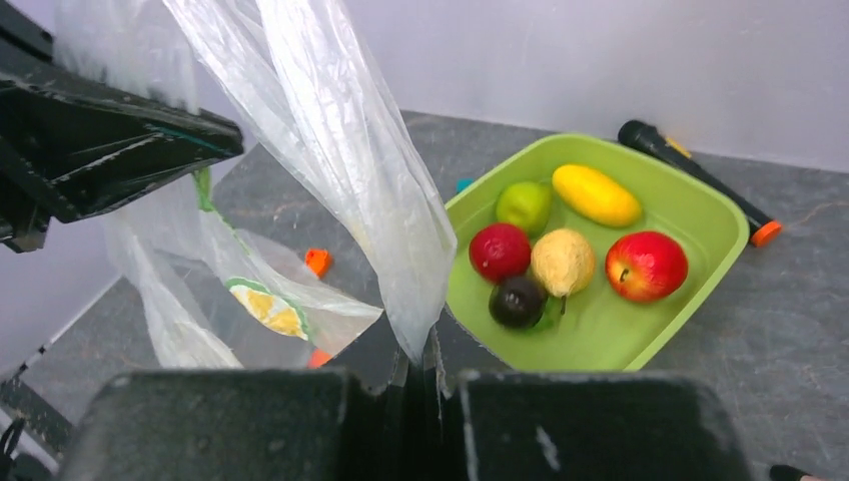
Q: how far are the fingertips from the bag at (292, 69), in centimeters? Leave out the unit. 8.2
Q: how far are the fingertips from the green tray at (611, 333), in centimeters? Leave out the unit. 39.5
